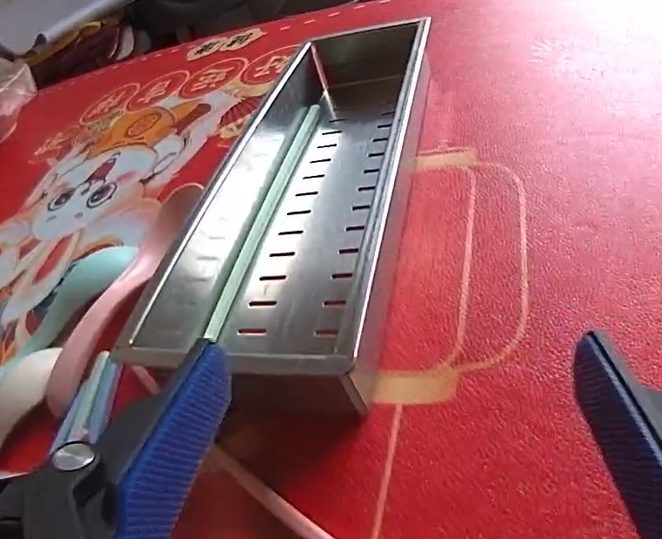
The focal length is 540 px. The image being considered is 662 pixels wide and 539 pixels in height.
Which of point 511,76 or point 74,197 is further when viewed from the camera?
point 74,197

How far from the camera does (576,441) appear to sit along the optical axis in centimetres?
15.5

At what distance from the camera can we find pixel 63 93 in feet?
2.207

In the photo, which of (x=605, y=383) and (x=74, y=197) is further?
(x=74, y=197)

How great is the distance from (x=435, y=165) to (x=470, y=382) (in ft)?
0.455

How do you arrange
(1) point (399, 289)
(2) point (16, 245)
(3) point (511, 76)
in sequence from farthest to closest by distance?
(2) point (16, 245), (3) point (511, 76), (1) point (399, 289)

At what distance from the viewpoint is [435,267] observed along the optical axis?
0.230m

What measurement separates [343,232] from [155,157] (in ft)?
0.696

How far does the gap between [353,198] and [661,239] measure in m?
0.157

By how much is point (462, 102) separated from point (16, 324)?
321 millimetres

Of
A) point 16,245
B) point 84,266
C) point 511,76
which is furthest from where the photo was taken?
point 16,245

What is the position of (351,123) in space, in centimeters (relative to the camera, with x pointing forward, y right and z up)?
(34.5, 1.3, 9.6)

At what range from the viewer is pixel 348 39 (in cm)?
36.4

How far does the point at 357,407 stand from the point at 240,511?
0.057m

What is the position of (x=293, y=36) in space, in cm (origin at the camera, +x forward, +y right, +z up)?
(51.9, -4.3, 23.8)

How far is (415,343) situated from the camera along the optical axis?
205mm

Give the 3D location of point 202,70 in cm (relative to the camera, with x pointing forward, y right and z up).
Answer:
(52.7, -13.9, 20.5)

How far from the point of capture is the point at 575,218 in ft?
0.733

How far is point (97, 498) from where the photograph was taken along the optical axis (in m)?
0.074

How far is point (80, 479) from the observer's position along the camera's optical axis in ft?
0.242

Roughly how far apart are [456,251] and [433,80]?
175mm

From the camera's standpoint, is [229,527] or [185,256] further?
[185,256]

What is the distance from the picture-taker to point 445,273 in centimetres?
22.6
